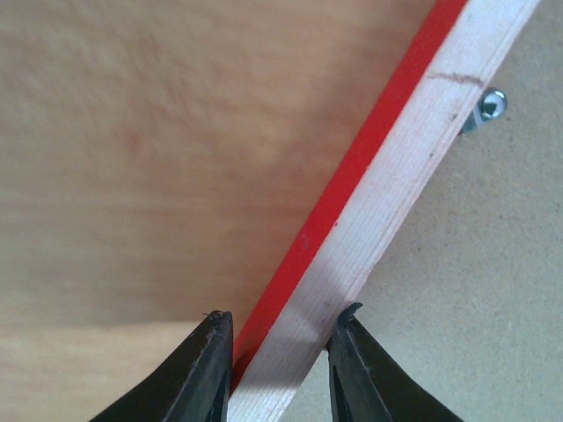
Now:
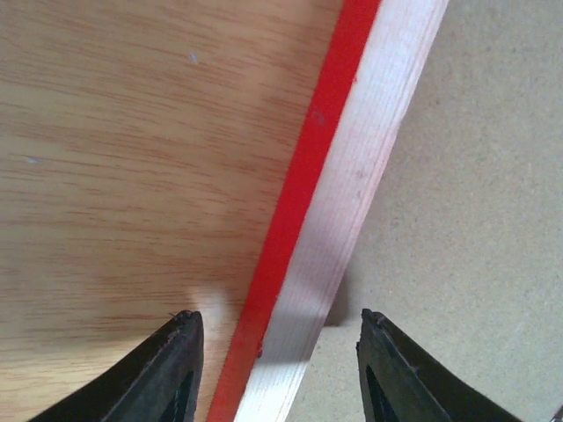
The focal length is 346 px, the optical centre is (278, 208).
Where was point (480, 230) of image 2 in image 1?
out of view
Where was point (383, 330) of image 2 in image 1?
on the gripper
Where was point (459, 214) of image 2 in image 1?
out of view
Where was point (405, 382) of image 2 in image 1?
on the gripper
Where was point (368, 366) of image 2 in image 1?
on the gripper
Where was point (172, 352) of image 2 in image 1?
on the gripper
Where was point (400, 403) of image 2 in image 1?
on the gripper
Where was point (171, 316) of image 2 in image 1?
on the gripper
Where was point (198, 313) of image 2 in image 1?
on the gripper
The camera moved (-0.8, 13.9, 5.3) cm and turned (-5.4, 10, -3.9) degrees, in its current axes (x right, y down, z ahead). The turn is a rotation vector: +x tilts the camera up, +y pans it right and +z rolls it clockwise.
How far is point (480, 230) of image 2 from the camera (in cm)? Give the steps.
Same point in image 1: out of view, so can't triangulate
Estimated depth ≈ 11.8 cm
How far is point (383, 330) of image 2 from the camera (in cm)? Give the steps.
Same point in image 1: it moves with the camera, so can't triangulate
Estimated depth ≈ 8.1 cm
